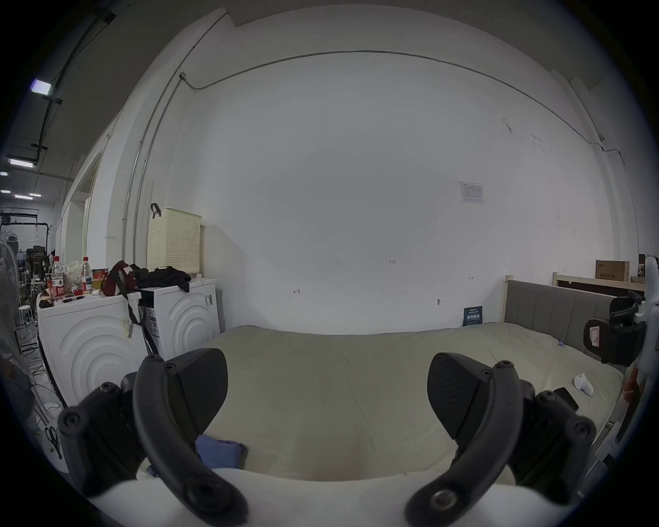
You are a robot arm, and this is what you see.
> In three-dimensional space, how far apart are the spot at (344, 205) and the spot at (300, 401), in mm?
Approx. 1137mm.
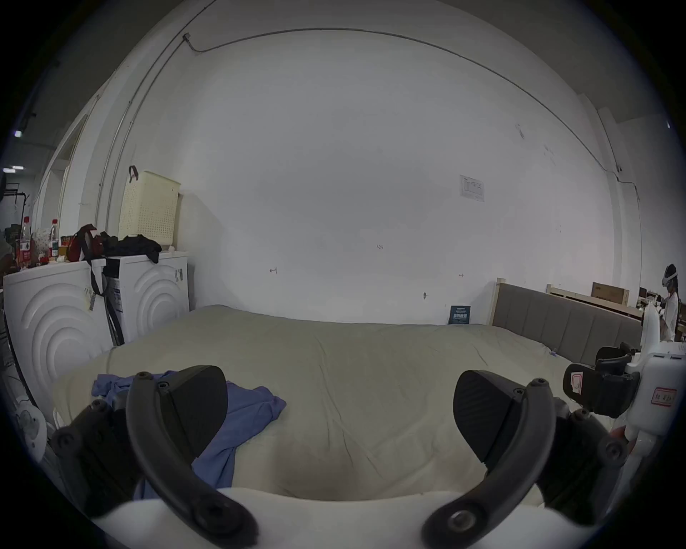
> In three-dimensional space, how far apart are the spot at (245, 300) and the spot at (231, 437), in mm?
Approx. 1026mm.
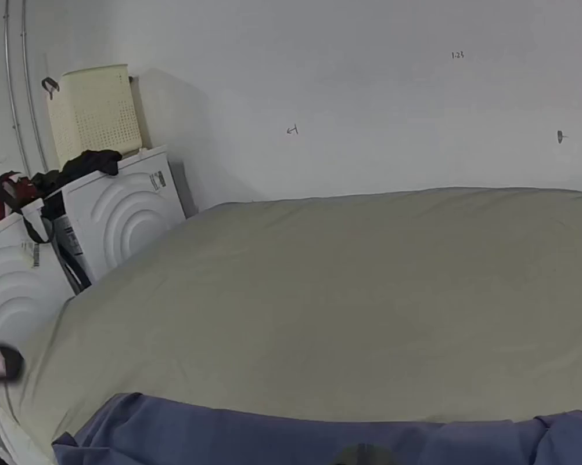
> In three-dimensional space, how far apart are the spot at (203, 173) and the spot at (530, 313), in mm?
Approx. 1495mm.
